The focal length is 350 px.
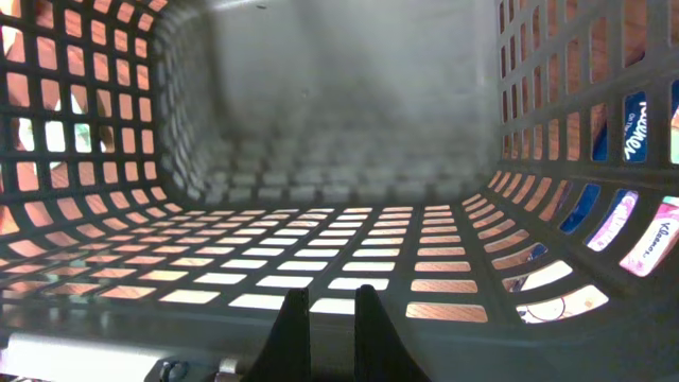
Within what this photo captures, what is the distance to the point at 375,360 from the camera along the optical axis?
0.176ft

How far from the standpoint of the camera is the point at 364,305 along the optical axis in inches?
2.98

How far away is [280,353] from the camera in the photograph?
0.205ft
